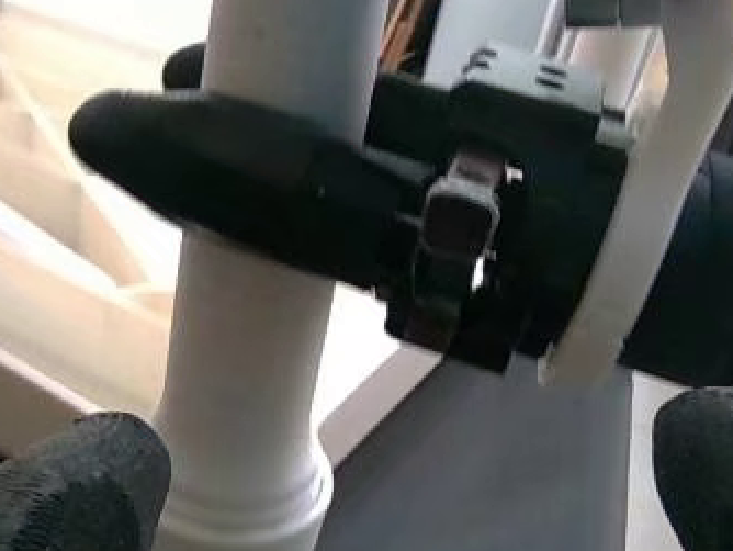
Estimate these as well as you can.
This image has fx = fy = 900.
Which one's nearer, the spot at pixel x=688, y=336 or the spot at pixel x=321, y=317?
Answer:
the spot at pixel x=688, y=336
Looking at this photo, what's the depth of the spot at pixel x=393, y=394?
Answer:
34.8 centimeters
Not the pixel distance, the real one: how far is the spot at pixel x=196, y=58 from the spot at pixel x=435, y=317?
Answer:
8.7 centimeters
